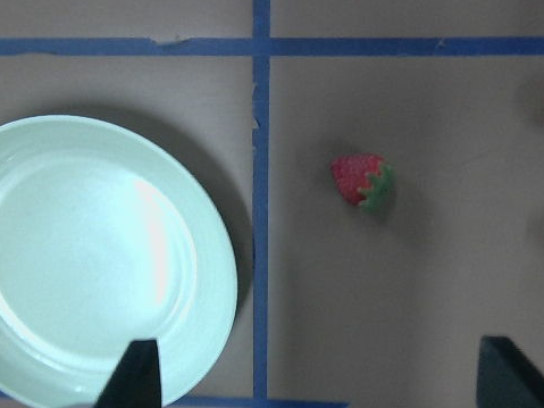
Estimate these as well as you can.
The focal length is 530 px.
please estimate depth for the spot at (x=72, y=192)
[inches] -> 12.9 inches
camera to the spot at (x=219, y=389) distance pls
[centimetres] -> 36.8 centimetres
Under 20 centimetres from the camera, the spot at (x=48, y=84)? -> no
